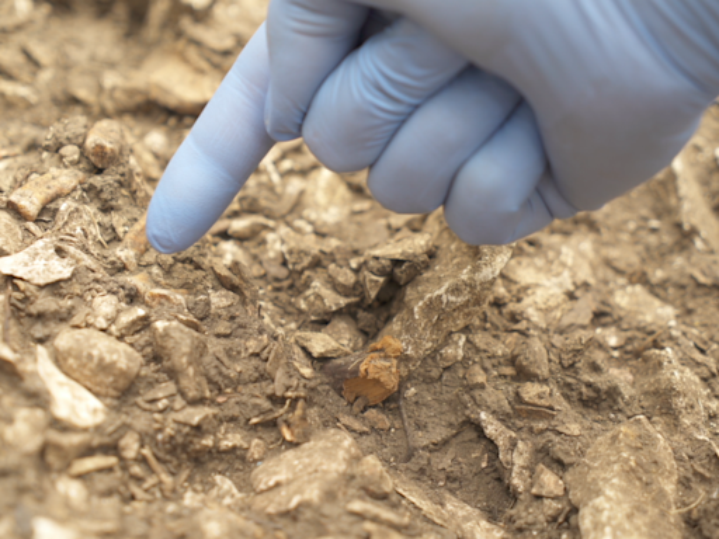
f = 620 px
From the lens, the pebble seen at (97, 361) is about 0.15m away.
